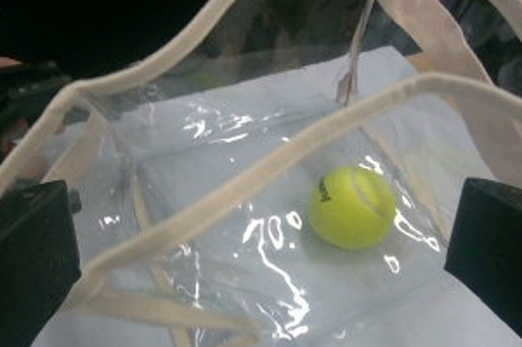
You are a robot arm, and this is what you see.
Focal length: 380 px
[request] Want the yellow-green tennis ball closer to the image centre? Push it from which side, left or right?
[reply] right
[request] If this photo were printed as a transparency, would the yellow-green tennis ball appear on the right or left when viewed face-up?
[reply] right
